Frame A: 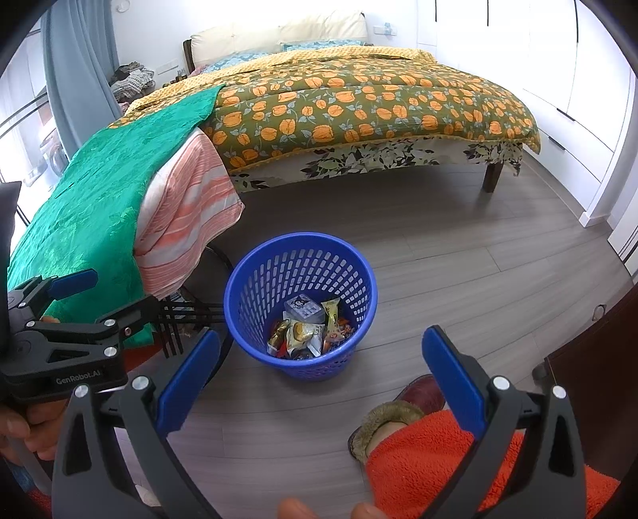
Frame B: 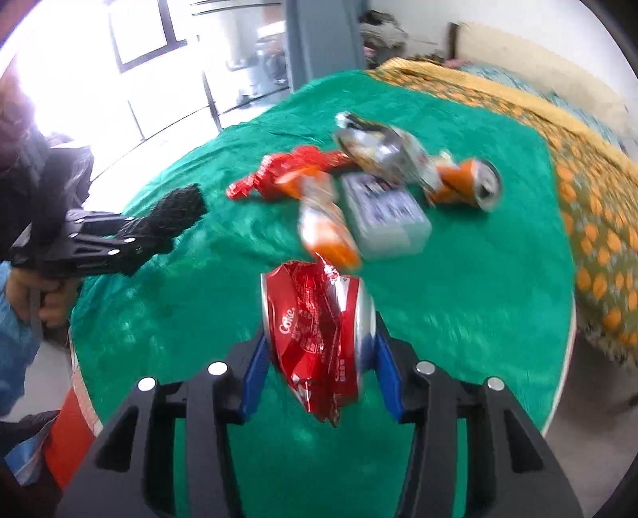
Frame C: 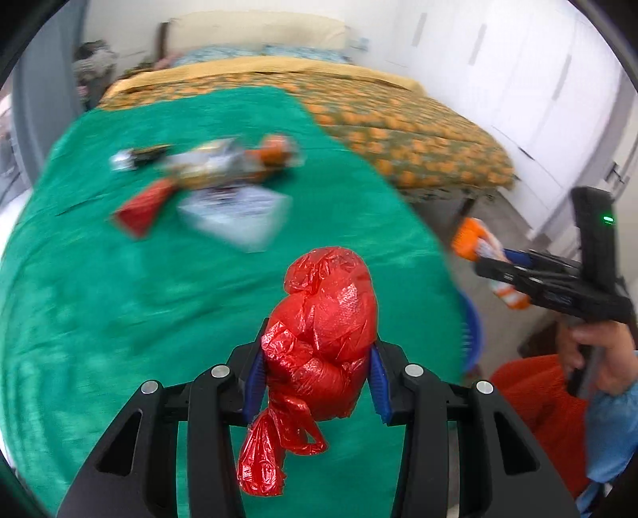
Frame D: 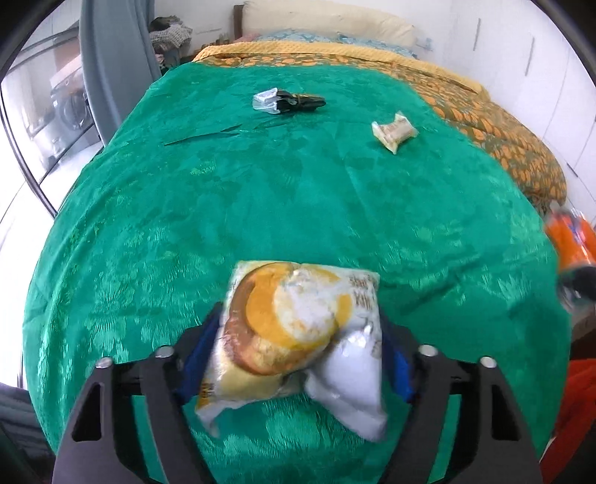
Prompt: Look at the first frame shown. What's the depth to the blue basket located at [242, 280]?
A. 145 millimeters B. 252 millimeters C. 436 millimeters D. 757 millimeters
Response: C.

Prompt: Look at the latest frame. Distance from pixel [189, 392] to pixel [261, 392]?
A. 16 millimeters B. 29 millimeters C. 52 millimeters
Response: B.

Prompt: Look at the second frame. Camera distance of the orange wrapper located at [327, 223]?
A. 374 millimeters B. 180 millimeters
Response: B.

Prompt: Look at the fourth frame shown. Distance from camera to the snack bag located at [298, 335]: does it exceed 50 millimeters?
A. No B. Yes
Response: B.

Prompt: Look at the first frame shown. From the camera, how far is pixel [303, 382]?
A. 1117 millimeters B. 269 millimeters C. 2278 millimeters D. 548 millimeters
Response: D.

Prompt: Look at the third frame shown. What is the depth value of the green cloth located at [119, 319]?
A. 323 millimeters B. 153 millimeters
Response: B.

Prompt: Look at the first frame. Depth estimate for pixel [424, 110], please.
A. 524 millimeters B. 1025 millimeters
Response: A.

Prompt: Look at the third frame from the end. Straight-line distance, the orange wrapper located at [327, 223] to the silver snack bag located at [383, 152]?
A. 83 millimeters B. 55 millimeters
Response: A.

